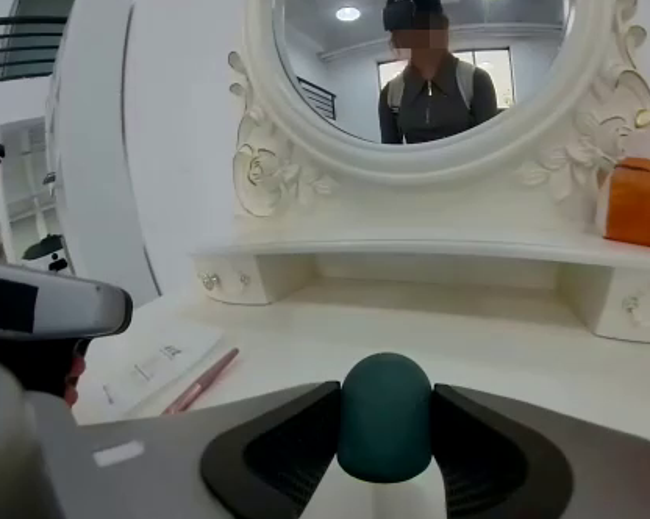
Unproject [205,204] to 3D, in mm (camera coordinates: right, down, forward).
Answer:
(-299, -137, 583)

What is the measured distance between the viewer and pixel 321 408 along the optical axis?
7.8cm

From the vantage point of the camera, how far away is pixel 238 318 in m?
0.318

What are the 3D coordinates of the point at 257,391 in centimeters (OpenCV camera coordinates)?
(-6.2, 10.9, 18.8)

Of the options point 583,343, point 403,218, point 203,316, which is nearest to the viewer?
point 583,343

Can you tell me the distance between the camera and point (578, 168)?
16.2cm

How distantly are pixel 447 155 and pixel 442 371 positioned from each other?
0.232m

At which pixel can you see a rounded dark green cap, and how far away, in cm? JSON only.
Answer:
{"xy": [385, 415], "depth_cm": 7.7}

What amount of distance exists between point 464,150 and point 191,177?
0.623 m

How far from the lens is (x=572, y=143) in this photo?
16.0cm

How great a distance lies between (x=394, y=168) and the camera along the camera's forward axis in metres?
0.276

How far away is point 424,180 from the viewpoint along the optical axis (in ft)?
0.863

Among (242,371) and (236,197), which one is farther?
(236,197)

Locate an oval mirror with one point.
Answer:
[422, 17]

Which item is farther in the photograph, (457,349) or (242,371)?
(242,371)

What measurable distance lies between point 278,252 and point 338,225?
0.121 meters

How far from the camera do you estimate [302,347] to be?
0.232 metres

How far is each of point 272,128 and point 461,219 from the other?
0.318 meters

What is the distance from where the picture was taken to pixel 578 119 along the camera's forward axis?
146 millimetres
